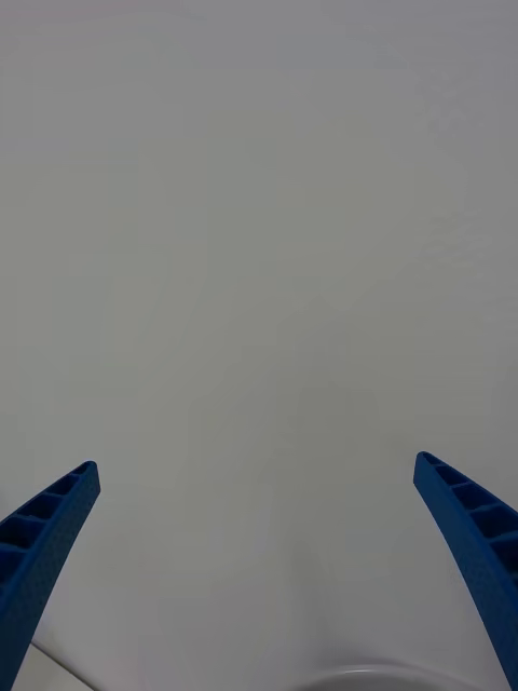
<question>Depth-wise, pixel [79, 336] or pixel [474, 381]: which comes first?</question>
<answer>pixel [474, 381]</answer>
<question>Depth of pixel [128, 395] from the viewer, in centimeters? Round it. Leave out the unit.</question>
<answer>41</answer>
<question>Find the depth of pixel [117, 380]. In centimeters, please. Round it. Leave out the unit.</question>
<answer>41</answer>
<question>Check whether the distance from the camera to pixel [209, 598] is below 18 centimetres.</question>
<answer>nope</answer>
